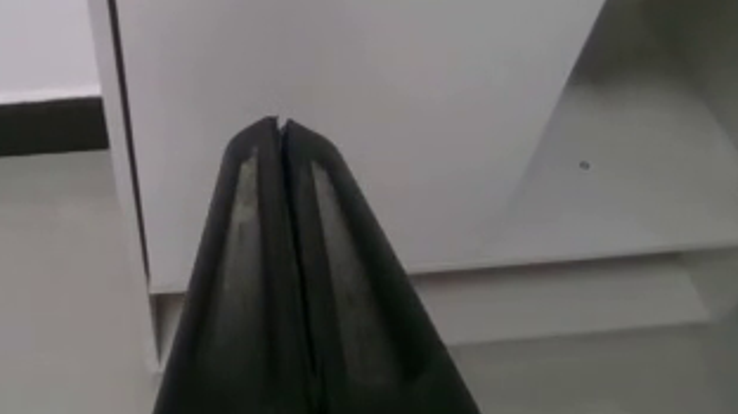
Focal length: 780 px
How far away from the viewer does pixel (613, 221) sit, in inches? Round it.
21 inches
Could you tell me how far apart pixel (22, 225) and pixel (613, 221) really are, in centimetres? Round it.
43 centimetres
